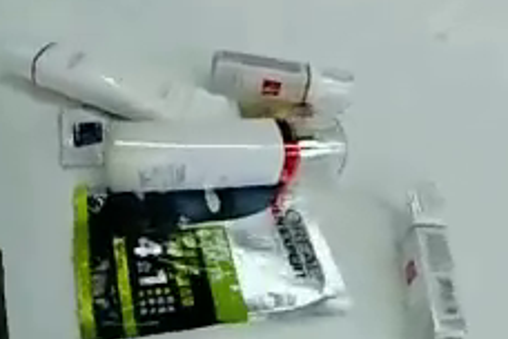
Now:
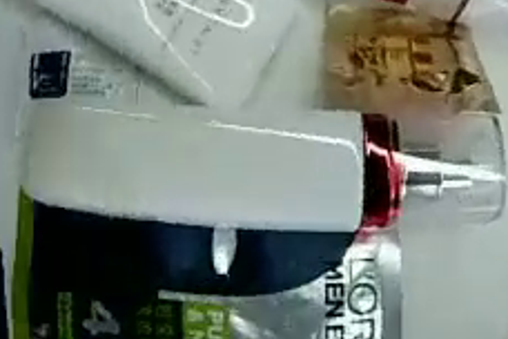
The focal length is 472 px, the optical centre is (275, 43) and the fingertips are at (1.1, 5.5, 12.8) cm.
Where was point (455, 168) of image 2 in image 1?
[322, 144]
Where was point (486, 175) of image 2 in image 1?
[337, 144]
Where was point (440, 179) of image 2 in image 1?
[316, 150]
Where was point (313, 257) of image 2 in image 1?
[261, 198]
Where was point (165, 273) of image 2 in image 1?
[180, 219]
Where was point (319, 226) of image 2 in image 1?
[260, 182]
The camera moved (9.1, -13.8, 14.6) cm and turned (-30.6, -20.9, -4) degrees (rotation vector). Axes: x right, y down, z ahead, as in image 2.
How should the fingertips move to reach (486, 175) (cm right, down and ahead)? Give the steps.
Same point in image 1: (337, 144)
Lens distortion: large, but it mostly cancels out here
Corrected for the turn = (337, 144) rotated by (30.6, 20.9, 4) degrees = (540, -110)
Parallax in y = -110 - 175 = -285 px
Pixels from centre = -110 - 43 = -153 px
Depth = (focal length × move down - pixels from centre × move ahead) / parallax = (472 × (-13.8) - (-153) × 14.6) / (-285) = (-6513.6 - (-2233.8)) / (-285) = -4279.8 / (-285) = 15.0 cm
Right of the camera ≈ 7.4 cm
Down from the camera ≈ 4.6 cm
From the fingertips = (right, down, depth) - fingertips = (7.4, 4.6, 15.0) - (1.1, 5.5, 12.8) = (6.3, -0.9, 2.2) cm
Between the fingers? no
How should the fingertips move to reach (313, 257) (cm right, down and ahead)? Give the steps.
Same point in image 1: (261, 198)
Lens distortion: large, but it mostly cancels out here
Corrected for the turn = (261, 198) rotated by (30.6, 20.9, 4) degrees = (439, -57)
Parallax in y = -57 - 257 = -314 px
Pixels from centre = -57 - 43 = -100 px
Depth = (focal length × move down - pixels from centre × move ahead) / parallax = (472 × (-13.8) - (-100) × 14.6) / (-314) = (-6513.6 - (-1460)) / (-314) = -5053.6 / (-314) = 16.1 cm
Right of the camera ≈ 1.4 cm
Down from the camera ≈ 7.9 cm
From the fingertips = (right, down, depth) - fingertips = (1.4, 7.9, 16.1) - (1.1, 5.5, 12.8) = (0.3, 2.4, 3.3) cm
Between the fingers? no
